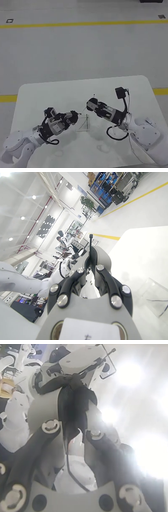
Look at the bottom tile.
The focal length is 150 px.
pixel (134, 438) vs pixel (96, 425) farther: pixel (134, 438)
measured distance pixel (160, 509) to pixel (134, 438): 639.7 cm
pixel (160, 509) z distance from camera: 7.6 cm
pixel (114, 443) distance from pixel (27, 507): 5.2 cm
